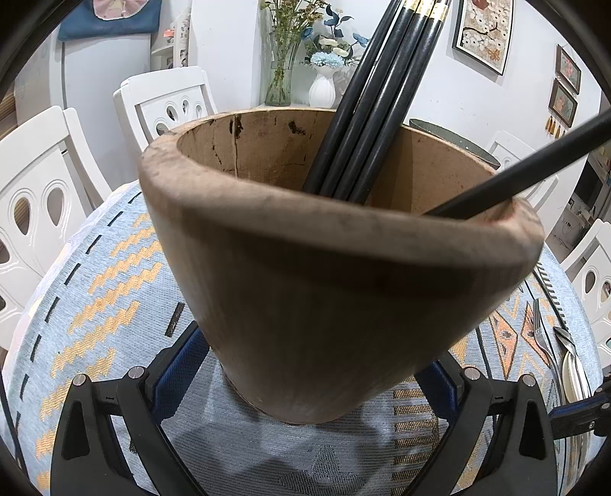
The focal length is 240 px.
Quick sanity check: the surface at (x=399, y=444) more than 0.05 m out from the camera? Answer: yes
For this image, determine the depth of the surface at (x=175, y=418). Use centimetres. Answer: 9 cm
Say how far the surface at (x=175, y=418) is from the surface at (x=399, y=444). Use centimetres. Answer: 12 cm
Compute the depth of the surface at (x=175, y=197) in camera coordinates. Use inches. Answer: 1 in
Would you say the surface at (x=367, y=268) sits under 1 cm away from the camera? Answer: no
